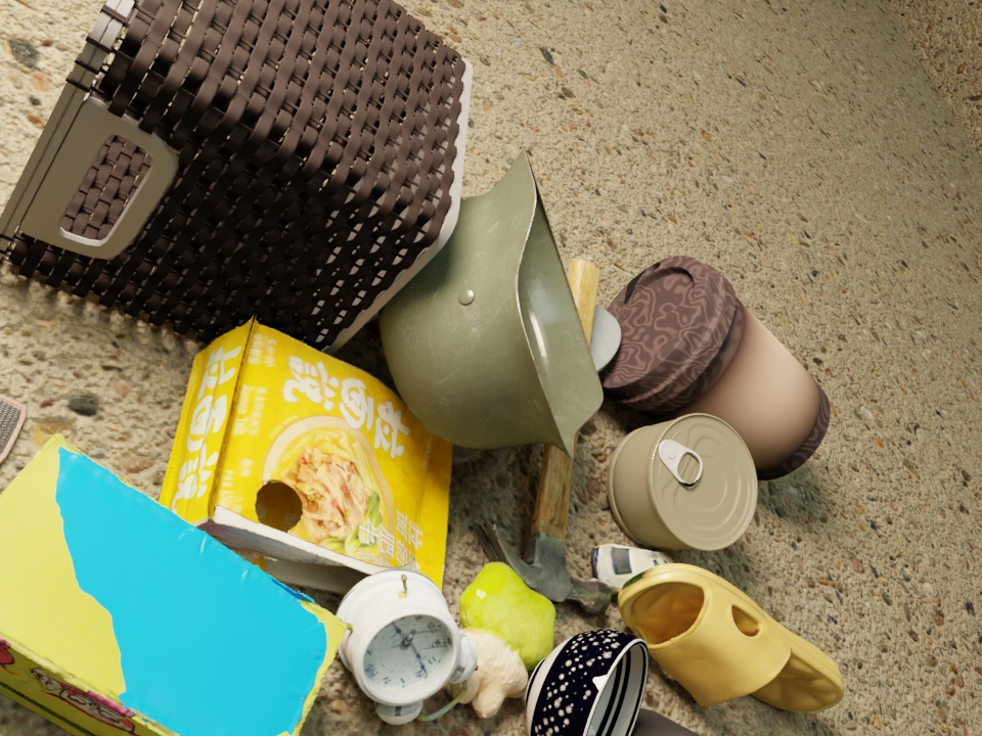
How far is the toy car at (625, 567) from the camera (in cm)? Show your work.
Edge pixels: (601, 583), (659, 551)
Real span parallel to the image plane ~ 6.1 cm
Apparent span = sqrt((659 - 601)**2 + (583 - 551)**2) = 66 px
Focal length ~ 940 px
Depth = focal length * real span / apparent span = 940 * 6.1 / 66 = 86.9 cm
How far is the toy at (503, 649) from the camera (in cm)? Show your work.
Edge pixels: (490, 562), (495, 714)
Real span parallel to the image plane ~ 11.8 cm
Apparent span = sqrt((495 - 490)**2 + (714 - 562)**2) = 152 px
Depth = focal length * real span / apparent span = 940 * 11.8 / 152 = 73.0 cm
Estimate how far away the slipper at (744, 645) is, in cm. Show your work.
Edge pixels: (636, 576), (817, 711)
Real span parallel to the image plane ~ 20.0 cm
Apparent span = sqrt((817 - 636)**2 + (711 - 576)**2) = 226 px
Depth = focal length * real span / apparent span = 940 * 20.0 / 226 = 83.2 cm
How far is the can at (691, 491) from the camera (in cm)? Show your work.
Edge pixels: (607, 482), (757, 482)
Real span parallel to the image plane ~ 14.4 cm
Apparent span = 757 - 607 = 150 px
Depth = focal length * real span / apparent span = 940 * 14.4 / 150 = 90.2 cm
